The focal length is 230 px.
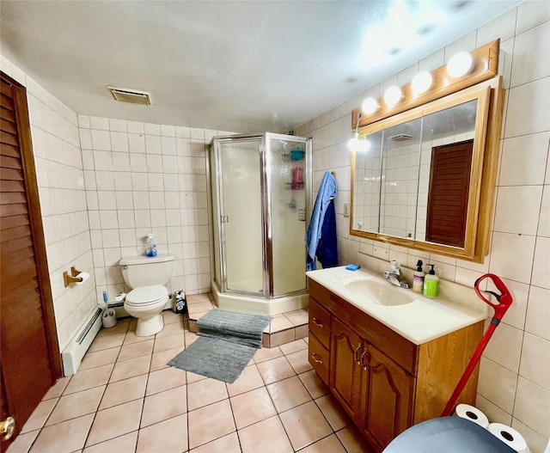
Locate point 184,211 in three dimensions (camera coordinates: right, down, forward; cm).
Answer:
(-105, -18, 273)

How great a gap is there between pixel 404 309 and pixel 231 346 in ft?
5.05

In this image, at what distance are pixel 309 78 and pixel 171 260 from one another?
217cm

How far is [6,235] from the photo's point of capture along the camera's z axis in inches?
50.8

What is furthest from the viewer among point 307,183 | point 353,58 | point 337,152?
point 307,183

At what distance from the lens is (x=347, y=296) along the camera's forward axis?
129 cm

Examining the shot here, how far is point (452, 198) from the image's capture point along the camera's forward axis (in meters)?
1.24

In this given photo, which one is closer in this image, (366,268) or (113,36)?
(113,36)

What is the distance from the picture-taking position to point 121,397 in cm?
159

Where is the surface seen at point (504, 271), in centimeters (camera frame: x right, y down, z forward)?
(106, 21, 108)

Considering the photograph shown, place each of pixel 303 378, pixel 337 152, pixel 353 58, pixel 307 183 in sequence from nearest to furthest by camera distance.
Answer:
1. pixel 353 58
2. pixel 303 378
3. pixel 337 152
4. pixel 307 183

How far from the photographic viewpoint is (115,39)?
46.8 inches

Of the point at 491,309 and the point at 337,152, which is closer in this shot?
the point at 491,309

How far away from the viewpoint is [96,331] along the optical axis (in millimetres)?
2314

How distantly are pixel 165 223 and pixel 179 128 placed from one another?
1074 millimetres

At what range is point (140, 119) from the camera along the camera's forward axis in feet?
7.84

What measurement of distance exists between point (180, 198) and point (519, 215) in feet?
8.99

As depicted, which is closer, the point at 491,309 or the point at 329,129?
the point at 491,309

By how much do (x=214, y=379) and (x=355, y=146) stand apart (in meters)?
2.02

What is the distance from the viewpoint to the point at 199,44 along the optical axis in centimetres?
123

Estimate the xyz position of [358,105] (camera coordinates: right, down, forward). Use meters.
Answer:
(0.65, -0.95, 1.83)

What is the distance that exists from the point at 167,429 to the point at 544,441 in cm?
182

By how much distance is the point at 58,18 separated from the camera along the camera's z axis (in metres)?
1.05
